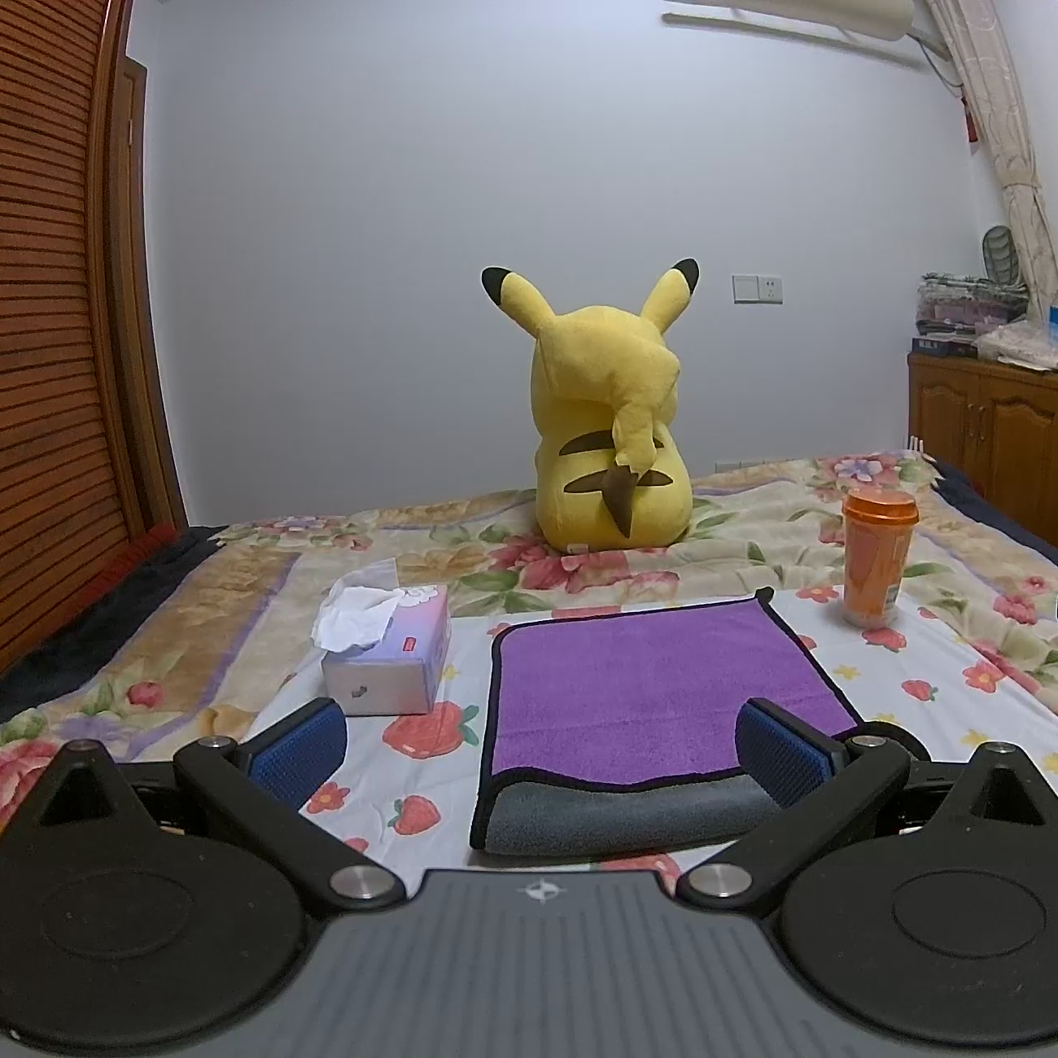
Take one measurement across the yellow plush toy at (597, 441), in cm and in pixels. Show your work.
True size ~ 35.0 cm
Opposite edges: (591, 306), (602, 549)
Size in the image = sqrt((602 - 591)**2 + (549 - 306)**2) = 243 px
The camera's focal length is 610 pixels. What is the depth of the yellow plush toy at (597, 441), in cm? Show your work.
Depth = focal length * true size / size in the image = 610 * 35.0 / 243 = 87.9 cm
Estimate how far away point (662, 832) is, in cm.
33.2
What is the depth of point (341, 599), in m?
0.539
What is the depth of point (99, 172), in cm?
62.1
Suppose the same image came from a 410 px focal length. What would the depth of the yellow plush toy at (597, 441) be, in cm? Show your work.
Depth = focal length * true size / size in the image = 410 * 35.0 / 243 = 59.1 cm
